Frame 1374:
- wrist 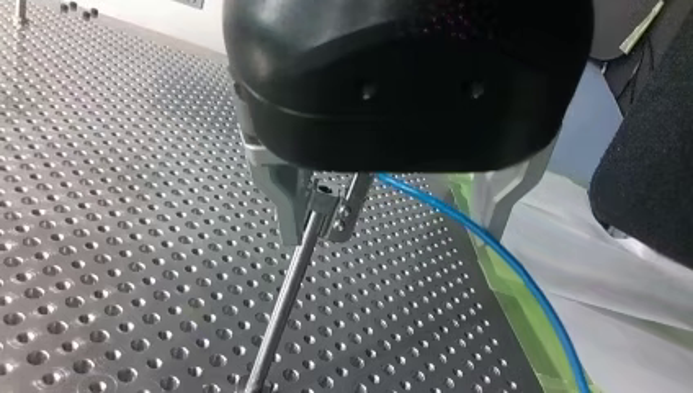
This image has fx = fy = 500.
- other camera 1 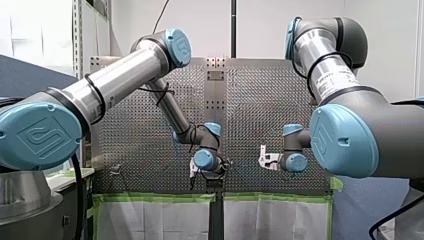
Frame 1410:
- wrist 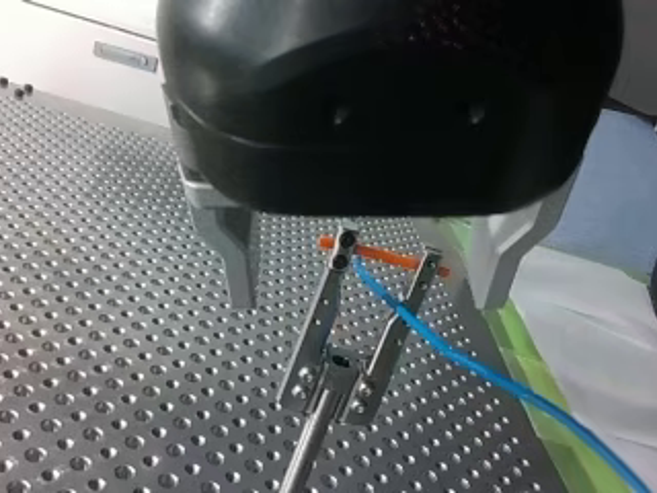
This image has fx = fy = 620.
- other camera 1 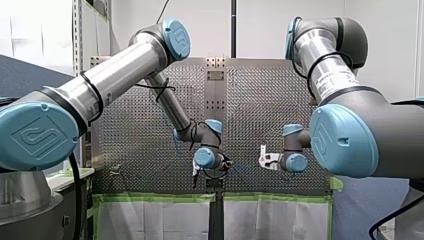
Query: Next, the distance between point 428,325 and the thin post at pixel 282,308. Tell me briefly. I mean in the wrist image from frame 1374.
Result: Around 164 mm, point to point.
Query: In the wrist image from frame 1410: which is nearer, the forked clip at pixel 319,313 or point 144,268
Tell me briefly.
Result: Pretty sure it's the forked clip at pixel 319,313.
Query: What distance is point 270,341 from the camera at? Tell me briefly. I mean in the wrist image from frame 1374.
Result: 230 mm from the camera.
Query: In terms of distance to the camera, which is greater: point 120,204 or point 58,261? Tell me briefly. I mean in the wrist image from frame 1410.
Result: Point 120,204, by depth.
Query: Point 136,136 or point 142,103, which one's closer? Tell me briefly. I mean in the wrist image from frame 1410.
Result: Point 136,136 is closer to the camera.
